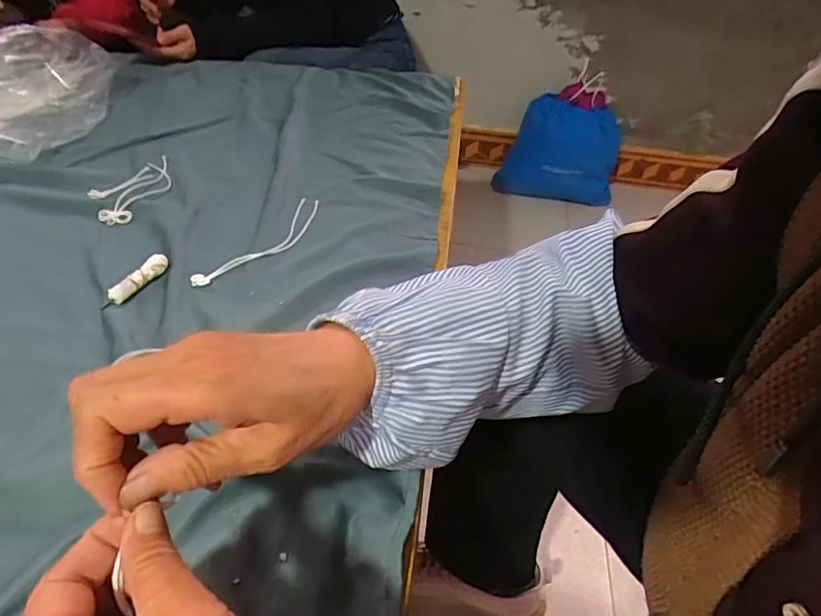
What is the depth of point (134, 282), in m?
0.502
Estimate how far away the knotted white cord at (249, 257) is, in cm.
57.1
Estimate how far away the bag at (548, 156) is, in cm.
166.5
